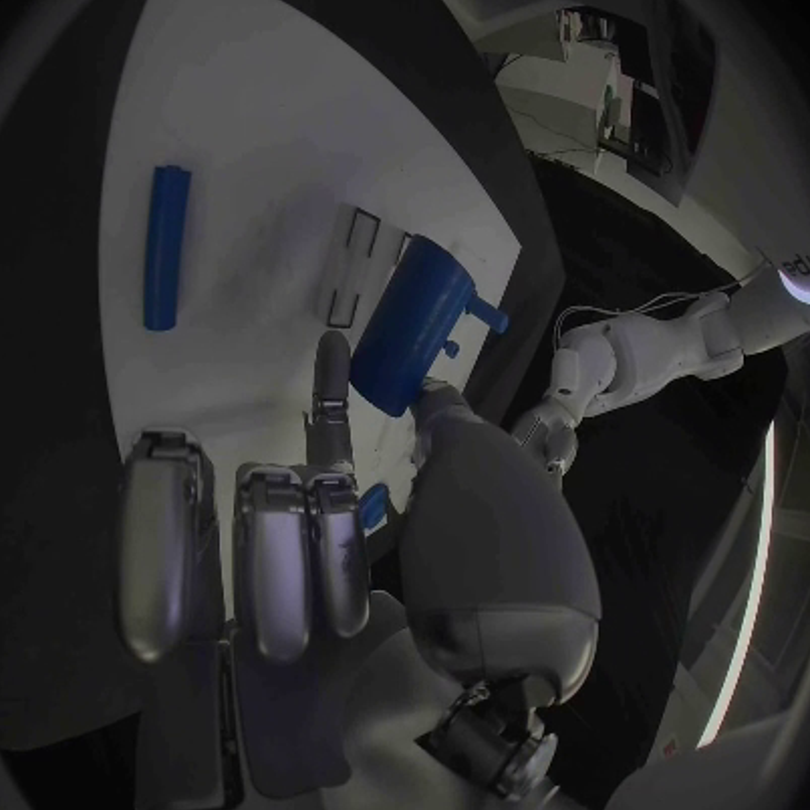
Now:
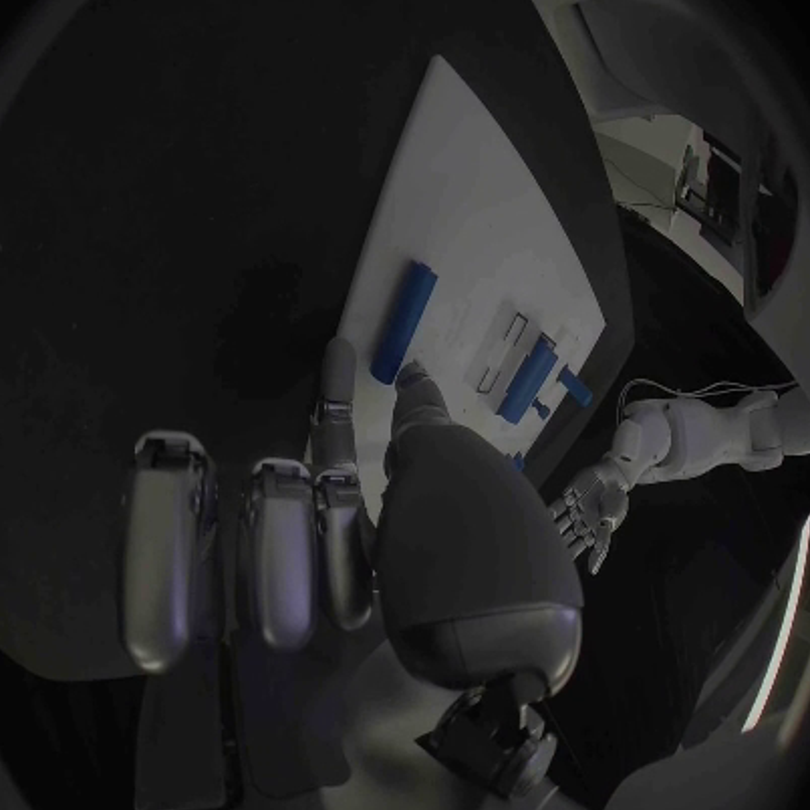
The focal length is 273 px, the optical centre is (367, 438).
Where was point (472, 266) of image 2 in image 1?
[275, 165]
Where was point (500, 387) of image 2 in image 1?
[369, 319]
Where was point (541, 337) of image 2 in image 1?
[411, 243]
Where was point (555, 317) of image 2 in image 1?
[441, 229]
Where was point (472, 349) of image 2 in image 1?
[313, 275]
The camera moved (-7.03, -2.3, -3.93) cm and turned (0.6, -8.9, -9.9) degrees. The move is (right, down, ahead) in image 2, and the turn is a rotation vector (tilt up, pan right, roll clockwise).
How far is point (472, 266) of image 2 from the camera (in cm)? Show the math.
Match in image 1: (275, 165)
Lens distortion: too large to triangulate
Depth by eye ≈ 14.0 cm
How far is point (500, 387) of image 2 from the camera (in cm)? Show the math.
Match in image 1: (369, 319)
Lens distortion: too large to triangulate
Depth by eye ≈ 20.3 cm
